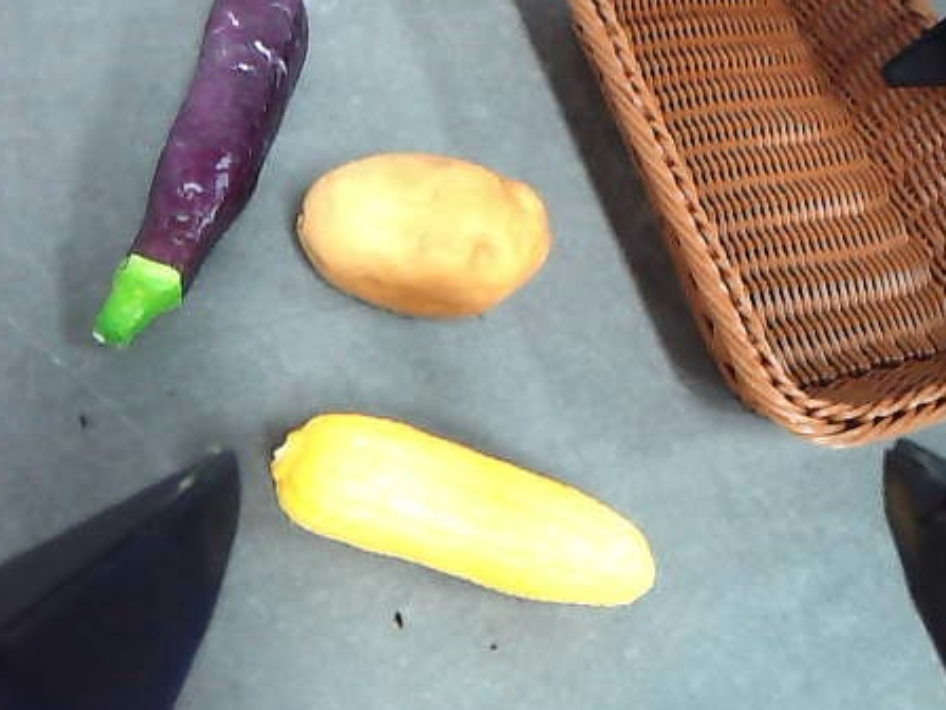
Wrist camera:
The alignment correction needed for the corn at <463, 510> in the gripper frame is 3.3 centimeters left and 10.5 centimeters down.
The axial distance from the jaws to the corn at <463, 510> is 14.9 centimeters.
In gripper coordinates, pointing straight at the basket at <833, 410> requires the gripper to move down.
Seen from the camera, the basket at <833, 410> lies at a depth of 34.5 centimeters.
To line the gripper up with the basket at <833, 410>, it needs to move 9.6 centimeters right.
